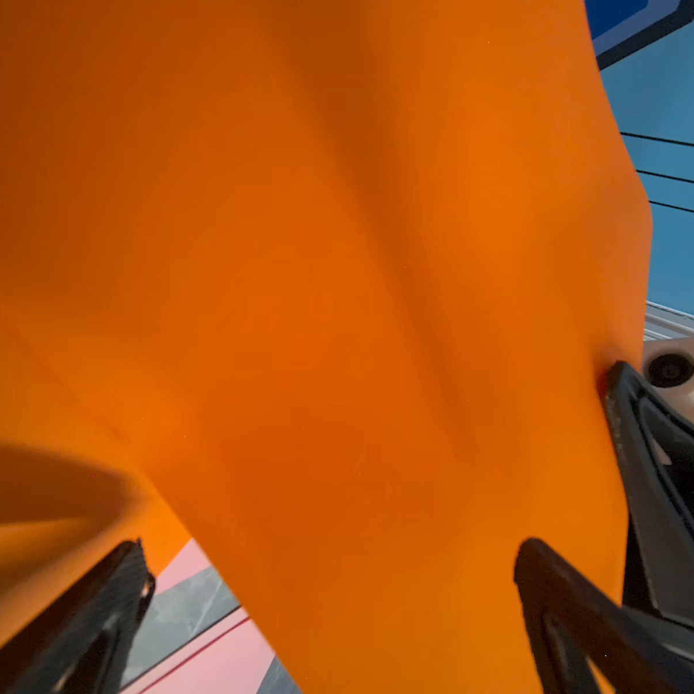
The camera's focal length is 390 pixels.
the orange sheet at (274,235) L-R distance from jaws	1.4 centimetres left
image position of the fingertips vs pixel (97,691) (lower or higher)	higher
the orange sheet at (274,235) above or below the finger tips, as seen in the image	above
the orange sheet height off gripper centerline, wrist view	6.8 centimetres up
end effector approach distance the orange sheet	2.8 centimetres
